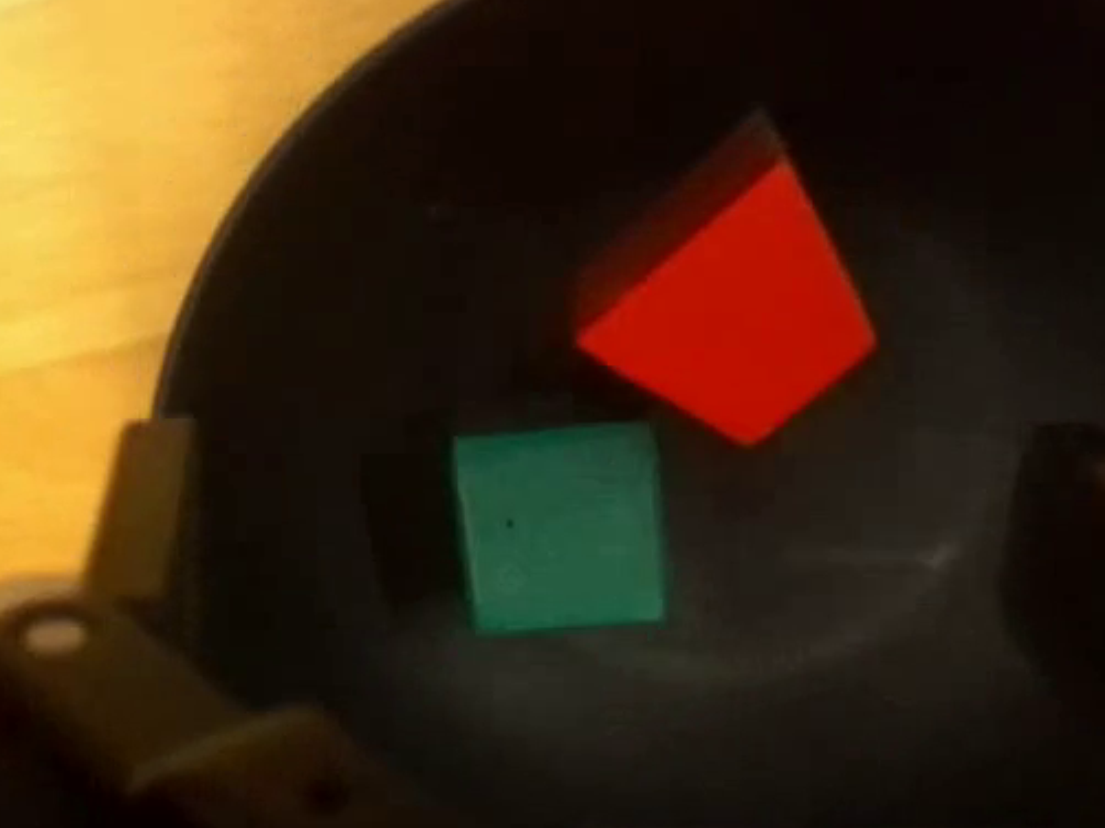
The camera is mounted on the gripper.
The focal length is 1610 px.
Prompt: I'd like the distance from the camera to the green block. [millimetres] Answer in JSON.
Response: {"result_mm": 271}

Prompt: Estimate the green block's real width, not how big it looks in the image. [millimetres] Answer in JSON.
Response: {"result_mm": 33}

